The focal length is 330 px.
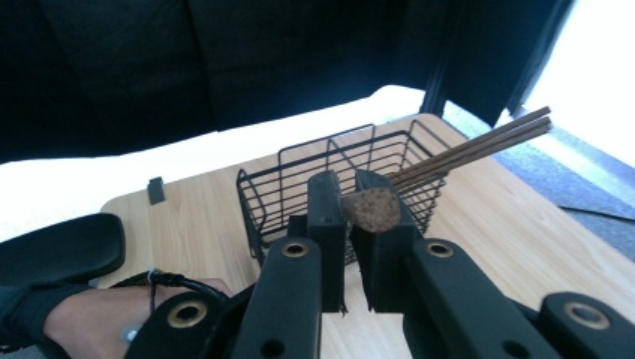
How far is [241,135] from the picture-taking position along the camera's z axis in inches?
54.28

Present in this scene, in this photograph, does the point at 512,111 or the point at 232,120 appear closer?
the point at 232,120

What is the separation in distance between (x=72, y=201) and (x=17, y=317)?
124.5 centimetres

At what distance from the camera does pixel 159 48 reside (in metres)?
1.043

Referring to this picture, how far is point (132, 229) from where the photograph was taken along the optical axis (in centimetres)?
43.2

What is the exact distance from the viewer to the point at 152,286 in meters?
0.259

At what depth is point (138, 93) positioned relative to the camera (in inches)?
43.13

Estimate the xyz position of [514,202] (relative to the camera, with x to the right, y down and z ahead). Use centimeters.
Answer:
(29.0, 3.5, 47.5)

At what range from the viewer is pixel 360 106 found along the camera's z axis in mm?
1595

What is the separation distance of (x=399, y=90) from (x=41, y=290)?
161.8 cm

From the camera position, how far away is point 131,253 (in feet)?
1.329

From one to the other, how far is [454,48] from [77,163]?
5.132ft

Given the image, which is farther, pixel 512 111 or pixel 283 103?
pixel 512 111

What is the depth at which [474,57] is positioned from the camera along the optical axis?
1.349 m

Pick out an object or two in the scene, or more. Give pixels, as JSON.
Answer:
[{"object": "basket", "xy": [300, 168]}]

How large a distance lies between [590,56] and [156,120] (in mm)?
1846

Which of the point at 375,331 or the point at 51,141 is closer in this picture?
the point at 375,331

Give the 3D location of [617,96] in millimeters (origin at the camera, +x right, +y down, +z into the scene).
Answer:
(1297, -356, 1394)
